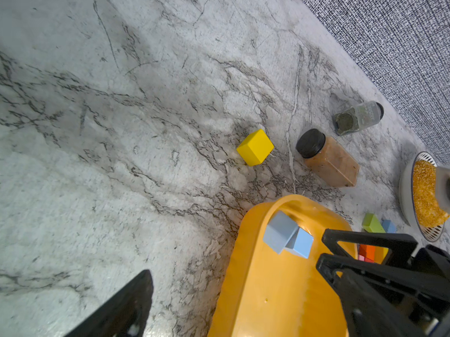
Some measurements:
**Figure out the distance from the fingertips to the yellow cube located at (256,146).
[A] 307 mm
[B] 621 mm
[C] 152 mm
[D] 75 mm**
C

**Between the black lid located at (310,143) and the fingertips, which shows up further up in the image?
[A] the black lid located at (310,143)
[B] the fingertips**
A

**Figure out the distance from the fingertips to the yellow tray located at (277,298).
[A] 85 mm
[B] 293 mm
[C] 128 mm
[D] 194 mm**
D

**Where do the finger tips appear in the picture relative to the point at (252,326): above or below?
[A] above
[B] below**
A

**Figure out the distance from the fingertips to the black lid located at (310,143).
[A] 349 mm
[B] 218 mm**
B

